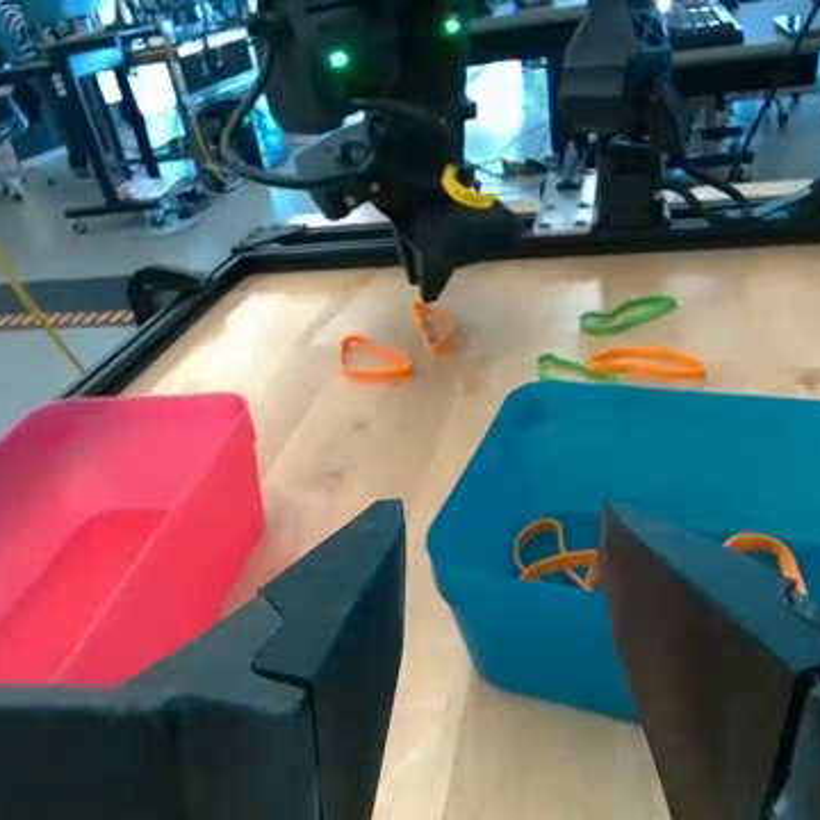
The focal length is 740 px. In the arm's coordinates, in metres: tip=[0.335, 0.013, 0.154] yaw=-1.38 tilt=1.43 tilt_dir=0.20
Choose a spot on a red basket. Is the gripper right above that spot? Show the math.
Red basket: pixel (58, 570)
Spot straight below the gripper: below the picture
Offset right in the picture ≈ -0.221 m
Offset up in the picture ≈ 0.204 m
Picture right, in the arm's axes = (cos(yaw), sin(yaw)) = (cos(-1.38), sin(-1.38)) = (0.190, -0.982)
Picture up, in the arm's axes = (-sin(yaw), cos(yaw)) = (0.982, 0.190)
Move = offset right × picture right + offset up × picture up = -0.221 × (0.190, -0.982) + 0.204 × (0.982, 0.190) = (0.158, 0.256) m
Goal = tip + move = (0.335, 0.013) + (0.158, 0.256) = (0.493, 0.269) m
Length of the move = √(0.158² + 0.256²) = 0.301 m
Lined up (within 0.02 m)? 0.301 ≥ 0.02, so no
